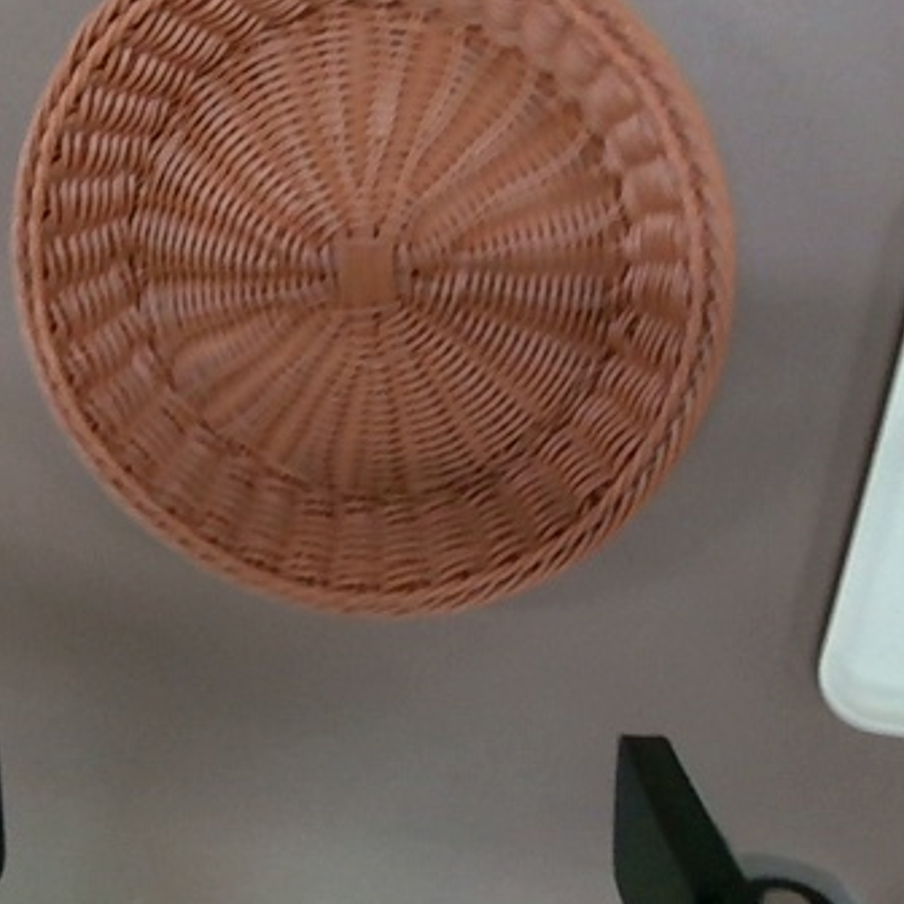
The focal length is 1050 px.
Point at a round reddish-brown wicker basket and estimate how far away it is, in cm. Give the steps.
Pixel: (378, 235)
Edge pixels: (17, 252), (730, 252)
Span in the image = 730 - 17 = 713 px
Physical span ≈ 28.4 cm
Depth = focal length × physical span / span in the image = 1050 × 28.4 / 713 = 41.8 cm
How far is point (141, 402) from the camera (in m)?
0.476
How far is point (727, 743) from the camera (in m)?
0.522
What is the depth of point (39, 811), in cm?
59.7
